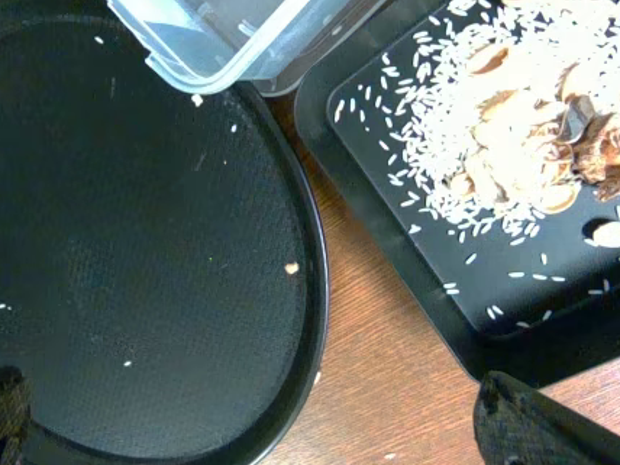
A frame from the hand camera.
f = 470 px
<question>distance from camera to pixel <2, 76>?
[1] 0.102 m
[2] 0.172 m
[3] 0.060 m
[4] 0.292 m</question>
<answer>[4]</answer>
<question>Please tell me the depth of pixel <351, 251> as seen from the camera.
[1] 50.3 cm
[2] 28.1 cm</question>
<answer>[2]</answer>
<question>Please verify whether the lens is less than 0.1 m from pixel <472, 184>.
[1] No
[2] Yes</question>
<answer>[1]</answer>
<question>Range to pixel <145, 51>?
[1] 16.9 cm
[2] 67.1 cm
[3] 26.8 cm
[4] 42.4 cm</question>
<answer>[3]</answer>
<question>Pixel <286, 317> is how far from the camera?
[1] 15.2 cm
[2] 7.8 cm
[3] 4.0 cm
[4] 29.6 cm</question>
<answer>[4]</answer>
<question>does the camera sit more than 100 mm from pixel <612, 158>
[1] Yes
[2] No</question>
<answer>[1]</answer>
